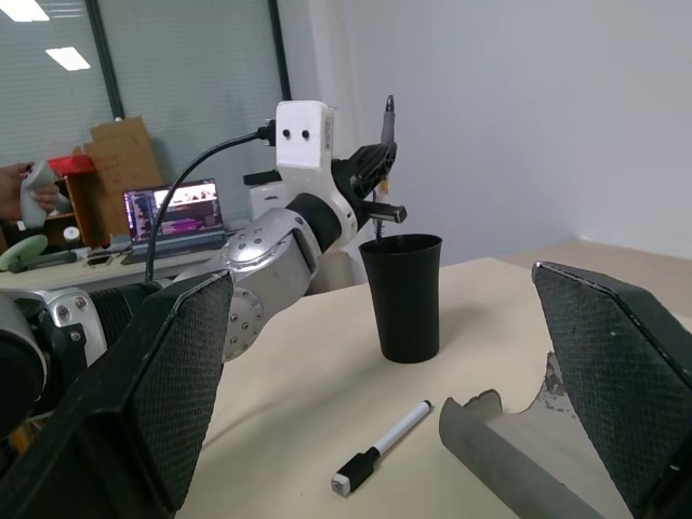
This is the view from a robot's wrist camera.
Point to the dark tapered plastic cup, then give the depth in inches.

(402, 298), 15.8 inches

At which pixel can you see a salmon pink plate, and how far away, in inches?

I can't tell, because I don't see any salmon pink plate.

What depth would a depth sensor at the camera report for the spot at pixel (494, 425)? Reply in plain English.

Somewhere near 12.2 inches.

